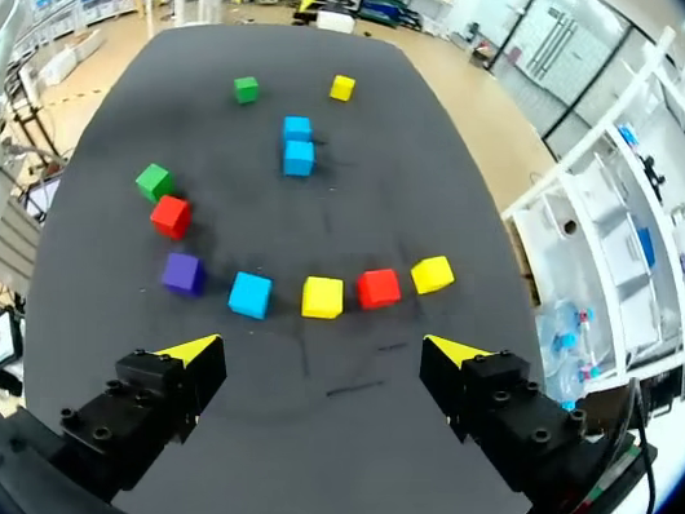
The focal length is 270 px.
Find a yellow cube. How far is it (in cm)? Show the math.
Pixel: (322, 297)
Endpoints: (302, 296), (341, 299)
Apparent span = √((341 - 302)² + (299 - 296)²) = 39 px
True span ≈ 3.4 cm
Depth = focal length × true span / apparent span = 270 × 3.4 / 39 = 23.5 cm
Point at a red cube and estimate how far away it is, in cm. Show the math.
Pixel: (378, 286)
Endpoints: (358, 292), (398, 285)
Apparent span = √((398 - 358)² + (292 - 285)²) = 41 px
True span ≈ 4.0 cm
Depth = focal length × true span / apparent span = 270 × 4.0 / 41 = 26.3 cm
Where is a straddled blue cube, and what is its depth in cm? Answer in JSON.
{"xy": [251, 288], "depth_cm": 22.1}
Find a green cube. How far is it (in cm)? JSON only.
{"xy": [153, 182], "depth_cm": 23.9}
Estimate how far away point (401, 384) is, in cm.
24.3
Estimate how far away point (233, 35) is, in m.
0.47
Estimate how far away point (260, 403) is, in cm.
20.6
